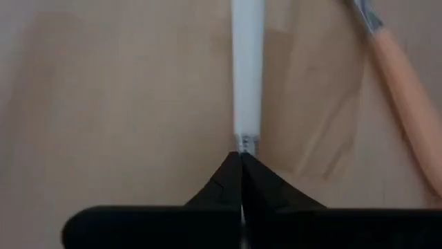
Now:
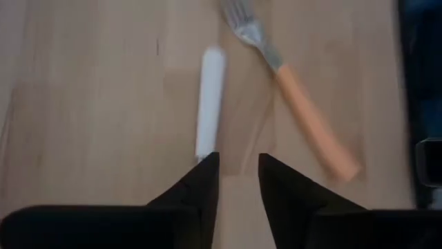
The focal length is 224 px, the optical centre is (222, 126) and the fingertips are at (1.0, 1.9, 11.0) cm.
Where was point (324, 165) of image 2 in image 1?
[427, 182]
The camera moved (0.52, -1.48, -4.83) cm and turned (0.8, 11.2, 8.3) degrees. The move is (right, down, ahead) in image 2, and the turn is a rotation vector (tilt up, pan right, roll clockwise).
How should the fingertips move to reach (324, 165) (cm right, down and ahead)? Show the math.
Match in image 1: (427, 182)
Lens distortion: small
With the camera's turn undone = (427, 182) rotated by (-0.8, -11.2, -8.3) degrees = (363, 154)
Shift in x = 363 - 324 = 39 px
Pixels from centre = 363 - 222 = 141 px
Depth = (focal length · move right - pixels from centre · move ahead) / shift = (224 · 0.52 - 141 · (-4.83)) / 39 = (116.48 - (-681.03)) / 39 = 797.51 / 39 = 20.4 cm
Right of the camera = (x - centre x) · depth / focal length = (324 - 222) · 20.4 / 224 = 9.3 cm
Down from the camera = (y - centre y) · depth / focal length = (165 - 126) · 20.4 / 224 = 3.6 cm
From the fingertips = (right, down, depth) - fingertips = (9.3, 3.6, 20.4) - (1.0, 1.9, 11.0) = (8.3, 1.7, 9.4) cm
Between the fingers? no
